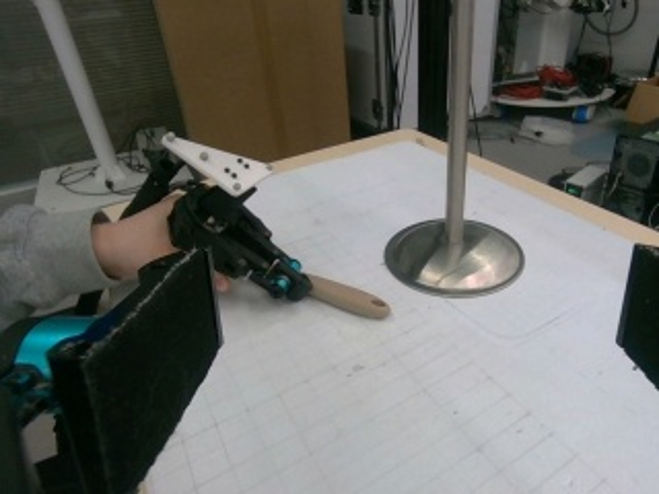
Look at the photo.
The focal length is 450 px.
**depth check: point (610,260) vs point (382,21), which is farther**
point (382,21)

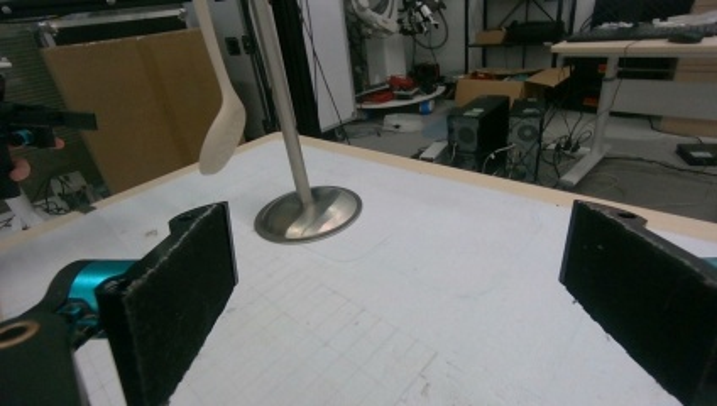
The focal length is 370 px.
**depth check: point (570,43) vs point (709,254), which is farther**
point (570,43)

